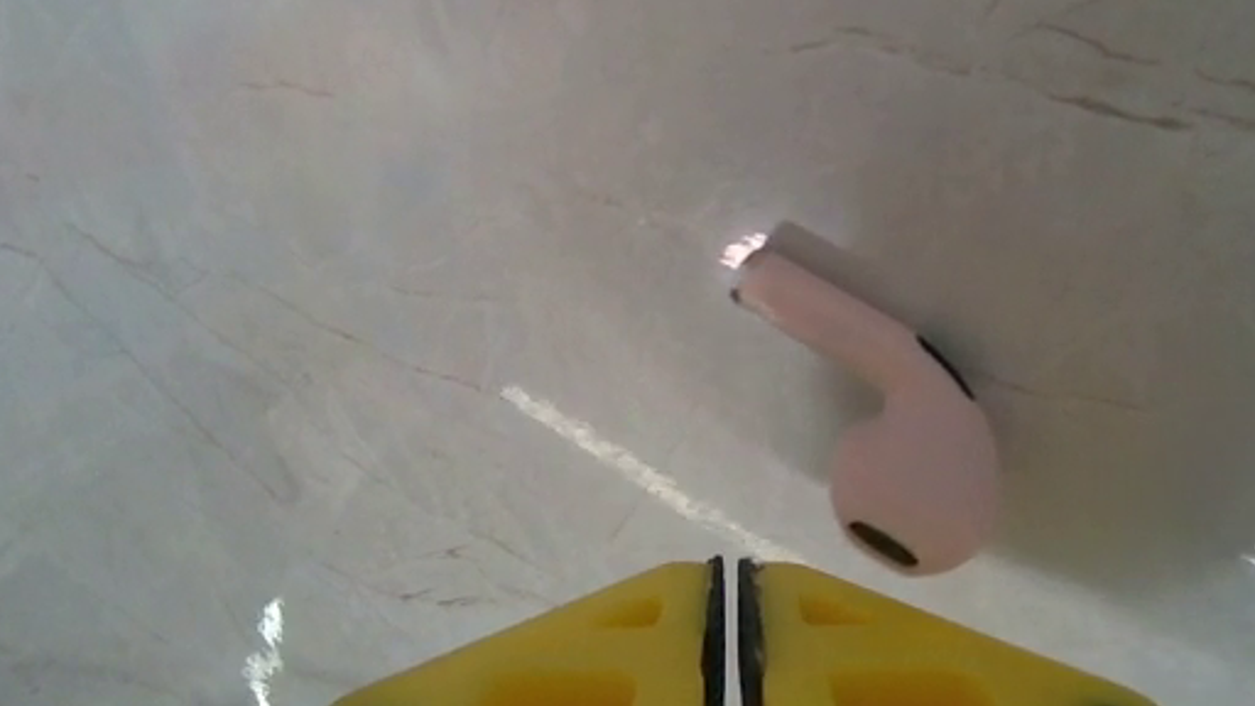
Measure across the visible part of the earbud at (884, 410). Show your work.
Physical size: about 2.8 cm
Endpoints: (823, 280), (957, 564)
Apparent size = sqrt((957 - 823)^2 + (564 - 280)^2) = 314 px
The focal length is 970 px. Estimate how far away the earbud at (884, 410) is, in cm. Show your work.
Distance from the camera = focal length * physical size / apparent size = 970 * 2.8 / 314 = 8.6 cm
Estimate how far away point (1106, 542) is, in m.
0.089
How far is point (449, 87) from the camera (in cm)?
10.4
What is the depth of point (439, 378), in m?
0.125
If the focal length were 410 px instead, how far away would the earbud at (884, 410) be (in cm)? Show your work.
Distance from the camera = focal length * physical size / apparent size = 410 * 2.8 / 314 = 3.7 cm
